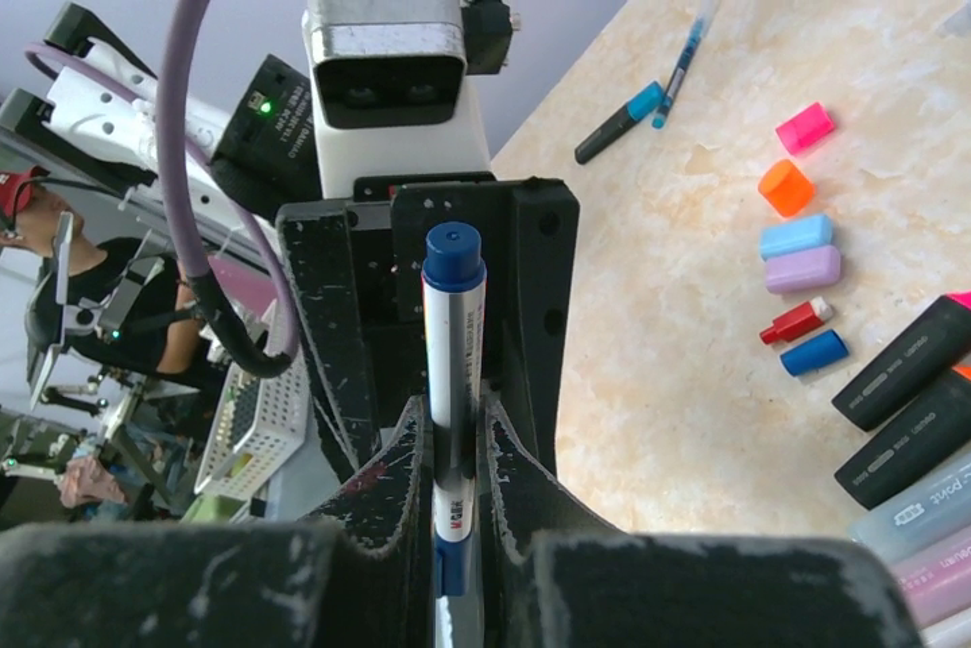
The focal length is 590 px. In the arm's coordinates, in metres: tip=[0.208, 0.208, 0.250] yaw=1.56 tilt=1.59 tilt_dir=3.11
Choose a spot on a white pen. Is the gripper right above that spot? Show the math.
White pen: at (451, 269)
Spot straight below the gripper: (848, 603)
Offset right in the image ≈ 0.042 m (as if seen from straight overhead; perspective puts the point's pixel left of the landing spot)
Offset up in the image ≈ -0.011 m (as if seen from straight overhead; perspective puts the point's pixel above the landing spot)
Image right, in the arm's axes = (cos(yaw), sin(yaw)) = (cos(1.56), sin(1.56)) = (0.011, 1.000)
Image up, in the arm's axes = (-sin(yaw), cos(yaw)) = (-1.000, 0.011)
Move = offset right × image right + offset up × image up = 0.042 × (0.011, 1.000) + (-0.011) × (-1.000, 0.011) = (0.011, 0.042) m
Target = tip + move = (0.208, 0.208) + (0.011, 0.042) = (0.219, 0.250) m
Length of the move = √(0.011² + 0.042²) = 0.043 m
Lined up (within 0.02 m)? 0.043 ≥ 0.02, so no
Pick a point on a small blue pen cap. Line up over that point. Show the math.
Small blue pen cap: at (820, 351)
Spot straight below the gripper: (848, 603)
Offset right in the image ≈ 0.041 m (as if seen from straight overhead; perspective puts the point's pixel left of the landing spot)
Offset up in the image ≈ 0.119 m
Image right, in the arm's axes = (cos(yaw), sin(yaw)) = (cos(1.56), sin(1.56)) = (0.011, 1.000)
Image up, in the arm's axes = (-sin(yaw), cos(yaw)) = (-1.000, 0.011)
Move = offset right × image right + offset up × image up = 0.041 × (0.011, 1.000) + 0.119 × (-1.000, 0.011) = (-0.119, 0.042) m
Target = tip + move = (0.208, 0.208) + (-0.119, 0.042) = (0.089, 0.250) m
Length of the move = √((-0.119)² + 0.042²) = 0.126 m
Lined up before the move (within 0.02 m)? 0.126 ≥ 0.02, so no
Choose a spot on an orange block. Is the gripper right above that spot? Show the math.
Orange block: at (785, 185)
Spot straight below the gripper: (848, 603)
Offset right in the image ≈ 0.070 m (as if seen from straight overhead; perspective puts the point's pixel left of the landing spot)
Offset up in the image ≈ 0.231 m
Image right, in the arm's axes = (cos(yaw), sin(yaw)) = (cos(1.56), sin(1.56)) = (0.011, 1.000)
Image up, in the arm's axes = (-sin(yaw), cos(yaw)) = (-1.000, 0.011)
Move = offset right × image right + offset up × image up = 0.070 × (0.011, 1.000) + 0.231 × (-1.000, 0.011) = (-0.230, 0.073) m
Target = tip + move = (0.208, 0.208) + (-0.230, 0.073) = (-0.022, 0.281) m
Length of the move = √((-0.230)² + 0.073²) = 0.241 m
Lined up (within 0.02 m)? 0.241 ≥ 0.02, so no
